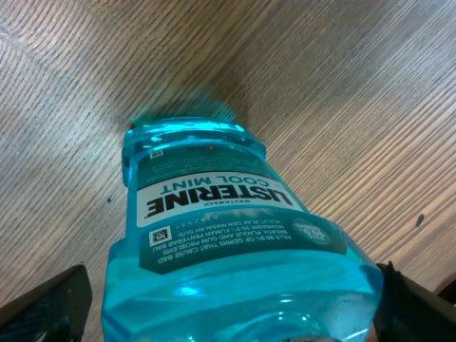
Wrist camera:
**Question:** With depth held fixed, what translation aligns the gripper with the mouthwash bottle (metres)? A rough figure will do. Tell me briefly.
**Answer:** Jog 0.00 m right and 0.02 m up.

